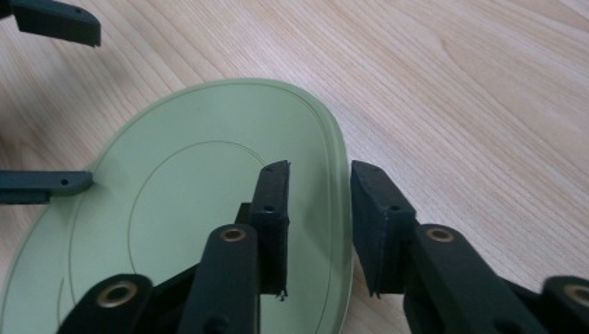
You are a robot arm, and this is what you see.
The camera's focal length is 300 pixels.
### What's the depth to the surface at (292, 88)? Use m. A rough figure will do.
Roughly 0.16 m from the viewpoint.

### What's the depth to the surface at (379, 274)? Use m. A rough figure will do.
Roughly 0.08 m from the viewpoint.

### What's the depth to the surface at (236, 53)? Use m. A rough figure will do.
Roughly 0.19 m from the viewpoint.

### What's the depth to the surface at (495, 112)? Use m. A rough figure will do.
Roughly 0.15 m from the viewpoint.

